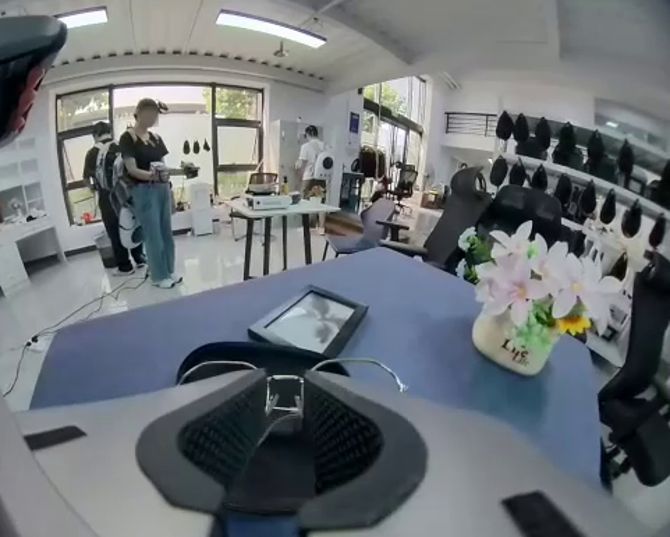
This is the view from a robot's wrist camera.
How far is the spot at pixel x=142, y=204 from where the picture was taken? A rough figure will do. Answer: 1.3 meters
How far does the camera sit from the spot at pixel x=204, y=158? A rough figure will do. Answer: 3.1 meters
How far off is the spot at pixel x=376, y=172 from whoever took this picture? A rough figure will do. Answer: 5.3 meters
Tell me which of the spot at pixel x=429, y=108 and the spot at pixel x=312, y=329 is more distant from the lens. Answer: The spot at pixel x=429, y=108
